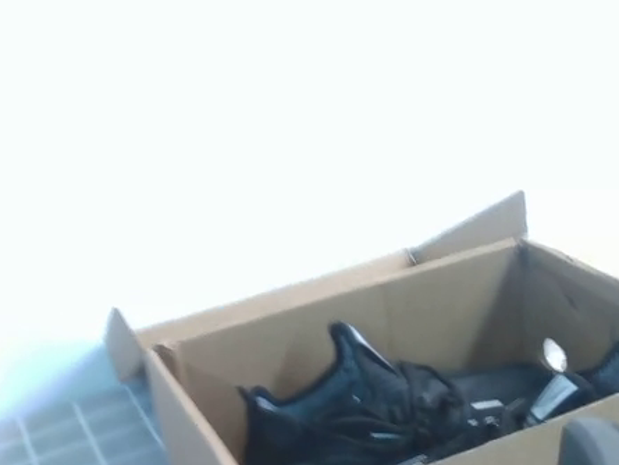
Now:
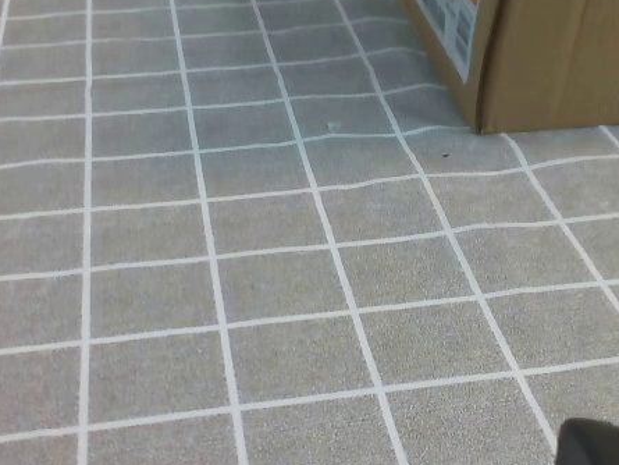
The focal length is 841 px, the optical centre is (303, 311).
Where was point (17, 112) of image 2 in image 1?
out of view
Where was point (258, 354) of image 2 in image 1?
out of view
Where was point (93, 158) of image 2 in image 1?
out of view
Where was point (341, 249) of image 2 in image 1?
out of view
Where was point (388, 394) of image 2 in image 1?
out of view
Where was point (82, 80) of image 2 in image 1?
out of view
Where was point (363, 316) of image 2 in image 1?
out of view
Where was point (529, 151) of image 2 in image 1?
out of view
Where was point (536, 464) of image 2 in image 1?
out of view
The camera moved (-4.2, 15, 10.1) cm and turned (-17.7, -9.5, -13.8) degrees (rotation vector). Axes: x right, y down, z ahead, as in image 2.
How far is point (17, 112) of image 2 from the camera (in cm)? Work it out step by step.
Match in image 1: out of view, so can't triangulate
Depth ≈ 40.8 cm
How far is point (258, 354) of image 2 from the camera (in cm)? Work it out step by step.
Match in image 1: out of view, so can't triangulate
Depth ≈ 29.2 cm
